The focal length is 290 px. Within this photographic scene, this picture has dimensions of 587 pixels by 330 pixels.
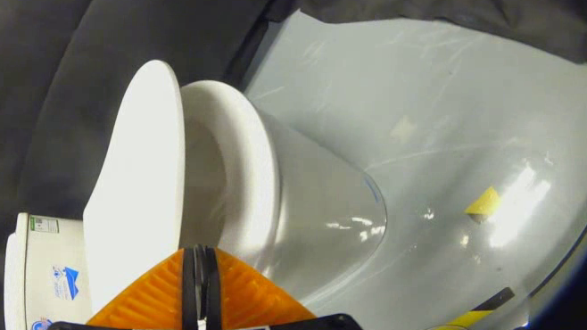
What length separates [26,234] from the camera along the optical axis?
37.8 centimetres

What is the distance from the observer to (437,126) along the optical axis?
22.05 inches

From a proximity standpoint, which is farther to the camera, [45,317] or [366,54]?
[366,54]

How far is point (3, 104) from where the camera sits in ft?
1.473

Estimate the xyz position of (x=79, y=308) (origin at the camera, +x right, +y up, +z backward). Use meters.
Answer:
(-0.340, -0.324, -0.348)

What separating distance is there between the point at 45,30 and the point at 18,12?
0.100 metres

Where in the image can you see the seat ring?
(253, 168)

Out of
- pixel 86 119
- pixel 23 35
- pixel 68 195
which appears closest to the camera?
pixel 23 35

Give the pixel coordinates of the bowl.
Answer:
(331,220)

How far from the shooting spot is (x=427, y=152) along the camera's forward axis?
0.559 meters

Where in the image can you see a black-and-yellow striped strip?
[462,321]

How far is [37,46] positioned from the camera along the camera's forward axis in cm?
43.1

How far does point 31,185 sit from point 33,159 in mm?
138

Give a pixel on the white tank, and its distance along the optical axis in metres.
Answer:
[47,283], 0.340 metres

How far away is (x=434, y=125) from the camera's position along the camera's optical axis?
56.3 cm

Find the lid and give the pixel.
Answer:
(139, 176)

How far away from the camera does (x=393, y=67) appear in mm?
640

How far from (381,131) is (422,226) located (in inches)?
10.27

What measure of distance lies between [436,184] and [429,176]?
0.026 m

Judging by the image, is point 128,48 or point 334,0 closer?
point 128,48

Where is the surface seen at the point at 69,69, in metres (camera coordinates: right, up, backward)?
(-0.563, 0.278, -0.530)

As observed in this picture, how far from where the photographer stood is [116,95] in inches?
26.65

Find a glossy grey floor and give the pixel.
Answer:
(448,104)
